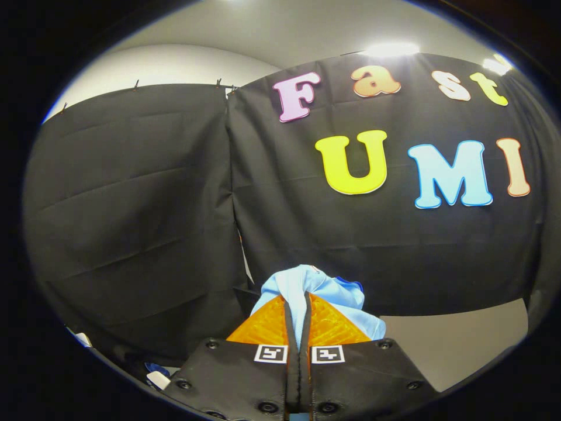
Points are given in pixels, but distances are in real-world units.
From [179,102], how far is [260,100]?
47.9 centimetres

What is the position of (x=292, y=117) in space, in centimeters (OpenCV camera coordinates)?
(4.7, -55.0, 87.5)

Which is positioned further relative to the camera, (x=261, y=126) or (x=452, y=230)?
(x=261, y=126)

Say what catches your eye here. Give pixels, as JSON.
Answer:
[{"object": "ceiling light", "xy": [391, 49]}, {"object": "light blue garment", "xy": [335, 294]}]

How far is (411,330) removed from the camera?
33.3 centimetres

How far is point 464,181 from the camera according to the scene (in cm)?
50.1

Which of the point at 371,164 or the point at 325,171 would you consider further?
the point at 325,171

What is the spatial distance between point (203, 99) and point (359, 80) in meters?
0.878

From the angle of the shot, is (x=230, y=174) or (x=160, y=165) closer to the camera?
(x=160, y=165)

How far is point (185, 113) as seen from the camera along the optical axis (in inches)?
32.82

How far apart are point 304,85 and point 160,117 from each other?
2.537 feet

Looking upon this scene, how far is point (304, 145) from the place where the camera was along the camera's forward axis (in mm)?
881

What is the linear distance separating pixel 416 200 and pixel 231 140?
3.345 feet

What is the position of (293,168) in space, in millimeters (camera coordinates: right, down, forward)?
(58, -235, 915)

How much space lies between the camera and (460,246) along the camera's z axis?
537mm

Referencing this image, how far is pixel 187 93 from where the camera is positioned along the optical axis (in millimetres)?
826

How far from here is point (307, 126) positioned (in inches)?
33.70

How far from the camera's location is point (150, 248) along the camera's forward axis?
70.0 centimetres
